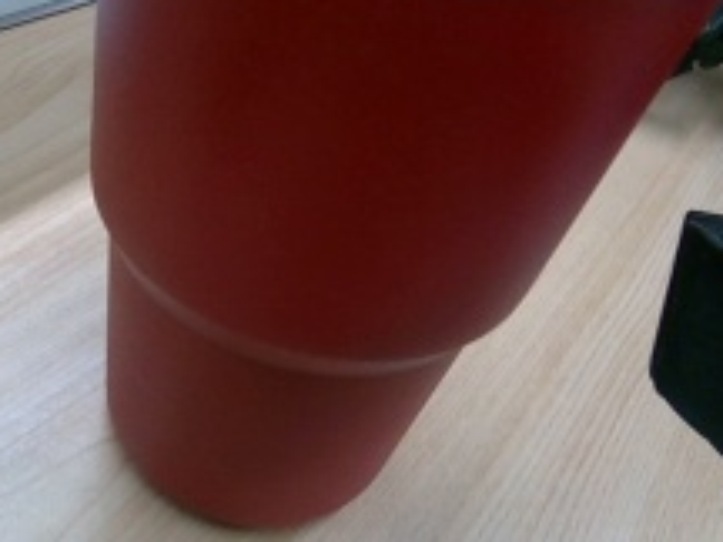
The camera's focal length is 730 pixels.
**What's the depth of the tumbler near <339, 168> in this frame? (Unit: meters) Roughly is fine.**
0.09 meters

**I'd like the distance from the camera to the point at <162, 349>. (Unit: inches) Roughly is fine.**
5 inches

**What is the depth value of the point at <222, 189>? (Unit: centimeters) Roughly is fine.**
9 centimeters

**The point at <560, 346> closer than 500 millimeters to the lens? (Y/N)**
Y

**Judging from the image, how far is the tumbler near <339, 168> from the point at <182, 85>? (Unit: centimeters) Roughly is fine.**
2 centimeters

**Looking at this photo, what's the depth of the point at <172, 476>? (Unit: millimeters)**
150 millimeters

